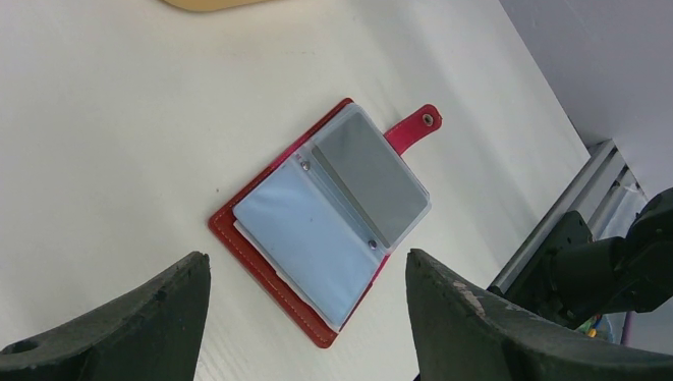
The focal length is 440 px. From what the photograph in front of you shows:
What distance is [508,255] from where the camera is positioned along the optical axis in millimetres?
398

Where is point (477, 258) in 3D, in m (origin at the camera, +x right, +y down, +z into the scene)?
(0.116, 0.057, 0.371)

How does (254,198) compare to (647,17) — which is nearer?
(254,198)

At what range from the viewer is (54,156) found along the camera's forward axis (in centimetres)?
20.9

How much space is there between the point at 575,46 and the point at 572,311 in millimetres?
389

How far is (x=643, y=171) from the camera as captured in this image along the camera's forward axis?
24.48 inches

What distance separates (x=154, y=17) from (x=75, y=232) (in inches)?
5.66

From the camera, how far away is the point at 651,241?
1.071 feet

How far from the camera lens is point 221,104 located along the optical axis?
27.6cm

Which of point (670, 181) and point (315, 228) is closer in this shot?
point (315, 228)

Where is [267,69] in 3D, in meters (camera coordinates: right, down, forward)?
(-0.049, -0.084, 0.308)

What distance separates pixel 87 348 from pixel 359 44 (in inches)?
13.67

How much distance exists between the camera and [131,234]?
0.22 m

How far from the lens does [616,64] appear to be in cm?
59.2

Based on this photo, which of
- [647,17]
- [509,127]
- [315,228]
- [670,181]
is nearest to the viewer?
[315,228]

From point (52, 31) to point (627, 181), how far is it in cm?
66.1

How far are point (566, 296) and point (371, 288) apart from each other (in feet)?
0.66

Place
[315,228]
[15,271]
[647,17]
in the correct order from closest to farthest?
[15,271] < [315,228] < [647,17]

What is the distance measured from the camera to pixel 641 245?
0.33 meters

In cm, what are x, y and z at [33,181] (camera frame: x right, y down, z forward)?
(-14.4, -0.4, 20.0)

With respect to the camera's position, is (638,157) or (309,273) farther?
(638,157)

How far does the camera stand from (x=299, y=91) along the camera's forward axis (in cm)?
31.8

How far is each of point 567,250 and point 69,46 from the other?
0.41m
